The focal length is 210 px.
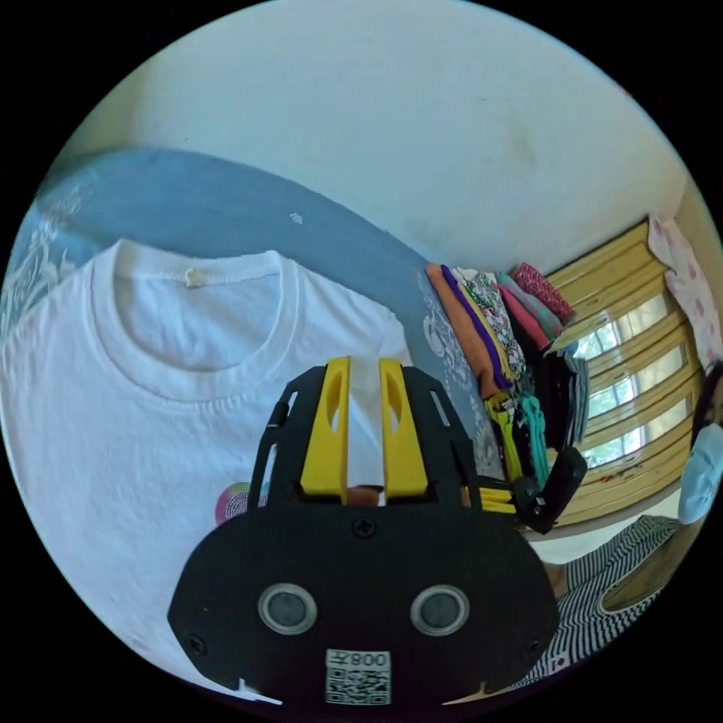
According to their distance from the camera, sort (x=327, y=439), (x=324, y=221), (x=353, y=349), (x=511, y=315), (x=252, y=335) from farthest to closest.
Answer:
(x=511, y=315) > (x=324, y=221) > (x=353, y=349) > (x=252, y=335) > (x=327, y=439)

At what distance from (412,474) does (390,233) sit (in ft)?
1.892

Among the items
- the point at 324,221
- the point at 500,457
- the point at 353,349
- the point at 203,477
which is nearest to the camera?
the point at 203,477

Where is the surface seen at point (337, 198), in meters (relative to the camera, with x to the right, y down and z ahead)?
(-0.054, -0.343, 0.347)

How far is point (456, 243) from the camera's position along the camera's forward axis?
58.4 cm

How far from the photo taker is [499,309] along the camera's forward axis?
0.605 meters

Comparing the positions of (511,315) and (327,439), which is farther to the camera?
(511,315)

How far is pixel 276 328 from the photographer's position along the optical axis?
178 millimetres

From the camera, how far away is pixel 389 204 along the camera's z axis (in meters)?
0.401

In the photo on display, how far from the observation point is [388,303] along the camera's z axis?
0.337 m

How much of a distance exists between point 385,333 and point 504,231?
0.683m

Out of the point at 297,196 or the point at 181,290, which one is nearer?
the point at 181,290

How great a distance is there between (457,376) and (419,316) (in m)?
0.156

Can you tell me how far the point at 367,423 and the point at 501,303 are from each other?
666 mm

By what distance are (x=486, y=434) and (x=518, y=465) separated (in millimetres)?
152

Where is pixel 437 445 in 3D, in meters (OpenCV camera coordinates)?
(0.028, 0.029, 0.073)

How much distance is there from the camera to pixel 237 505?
0.112 metres

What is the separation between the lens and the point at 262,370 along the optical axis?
15.9 cm

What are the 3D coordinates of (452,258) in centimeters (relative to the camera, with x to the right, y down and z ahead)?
(31.5, -39.1, 66.0)

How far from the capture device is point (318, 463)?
0.222 feet

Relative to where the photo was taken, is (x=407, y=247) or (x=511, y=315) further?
(x=511, y=315)

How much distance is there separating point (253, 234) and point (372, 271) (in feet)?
0.659

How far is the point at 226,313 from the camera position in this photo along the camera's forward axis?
0.489 ft
